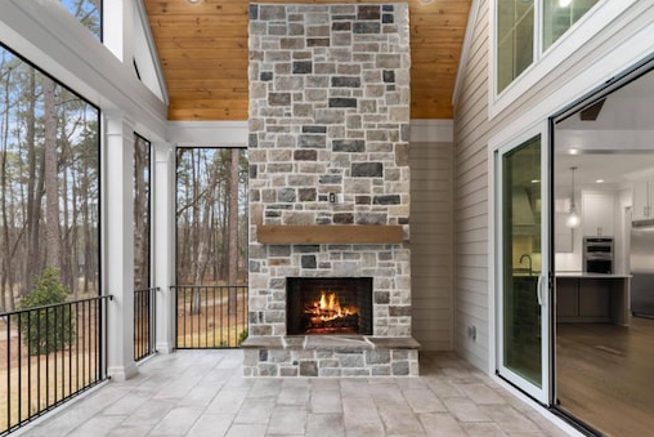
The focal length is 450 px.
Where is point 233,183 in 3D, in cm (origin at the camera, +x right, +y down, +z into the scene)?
(-126, -46, 602)

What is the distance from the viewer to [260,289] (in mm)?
4683

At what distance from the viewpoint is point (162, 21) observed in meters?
5.02

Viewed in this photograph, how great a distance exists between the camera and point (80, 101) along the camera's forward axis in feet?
14.8

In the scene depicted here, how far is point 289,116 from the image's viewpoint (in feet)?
15.7

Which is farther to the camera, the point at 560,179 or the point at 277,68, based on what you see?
the point at 560,179

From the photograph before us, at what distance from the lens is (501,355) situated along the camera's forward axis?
4265mm

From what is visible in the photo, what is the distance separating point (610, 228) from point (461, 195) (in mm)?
5826

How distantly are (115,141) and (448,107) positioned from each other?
3957mm

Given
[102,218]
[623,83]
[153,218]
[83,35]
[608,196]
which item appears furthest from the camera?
[608,196]

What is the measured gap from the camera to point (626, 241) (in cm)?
926

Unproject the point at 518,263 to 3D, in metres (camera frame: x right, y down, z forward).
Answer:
(1.70, 0.40, 3.97)

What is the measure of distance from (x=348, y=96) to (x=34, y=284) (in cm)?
375

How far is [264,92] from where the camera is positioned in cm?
480

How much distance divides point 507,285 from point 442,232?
5.33 ft

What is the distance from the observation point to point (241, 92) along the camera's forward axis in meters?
5.59

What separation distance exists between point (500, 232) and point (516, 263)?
0.44 m

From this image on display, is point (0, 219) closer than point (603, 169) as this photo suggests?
Yes

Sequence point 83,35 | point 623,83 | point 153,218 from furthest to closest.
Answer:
point 153,218 → point 83,35 → point 623,83

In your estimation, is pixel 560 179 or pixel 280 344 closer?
pixel 280 344

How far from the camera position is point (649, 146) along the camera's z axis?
516 cm

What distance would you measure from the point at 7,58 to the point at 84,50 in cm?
98

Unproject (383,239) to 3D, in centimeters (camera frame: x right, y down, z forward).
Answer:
(58, 22, 461)
